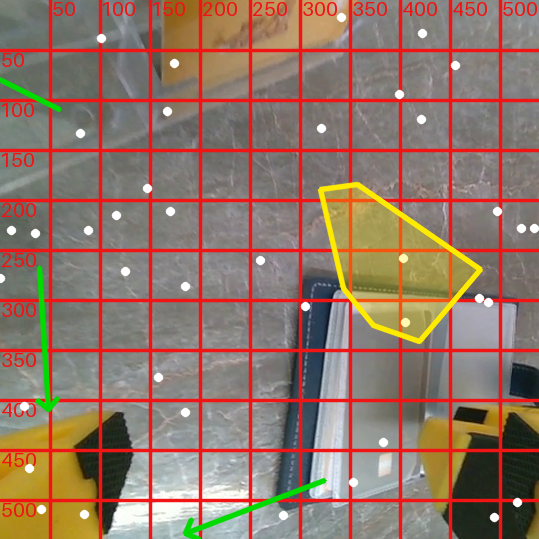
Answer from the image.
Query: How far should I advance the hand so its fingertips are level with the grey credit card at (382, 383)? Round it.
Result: 4 inches
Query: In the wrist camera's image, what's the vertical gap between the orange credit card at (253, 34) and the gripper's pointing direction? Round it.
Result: 3 inches up
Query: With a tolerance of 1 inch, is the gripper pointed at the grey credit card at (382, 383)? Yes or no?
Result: no
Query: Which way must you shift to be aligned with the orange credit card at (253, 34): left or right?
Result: left
